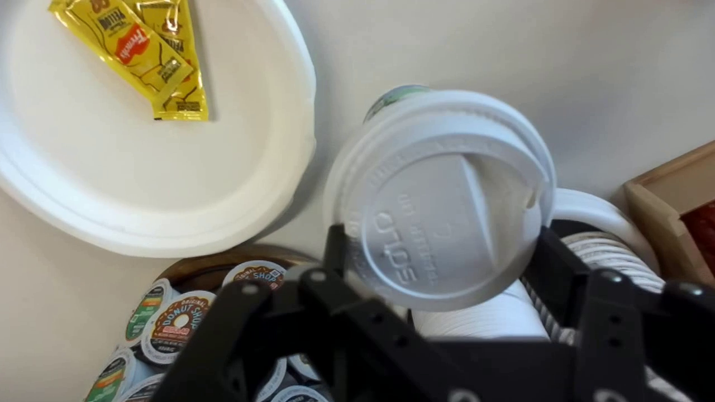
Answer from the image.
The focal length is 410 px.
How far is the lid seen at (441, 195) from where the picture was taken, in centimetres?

Around 15 centimetres

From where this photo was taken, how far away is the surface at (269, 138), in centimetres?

Around 28 centimetres

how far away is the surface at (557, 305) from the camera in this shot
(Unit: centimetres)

Around 14 centimetres

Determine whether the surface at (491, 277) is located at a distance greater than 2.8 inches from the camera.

Yes

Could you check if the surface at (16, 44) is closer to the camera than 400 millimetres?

Yes

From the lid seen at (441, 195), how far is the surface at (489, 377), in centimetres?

Around 7 centimetres

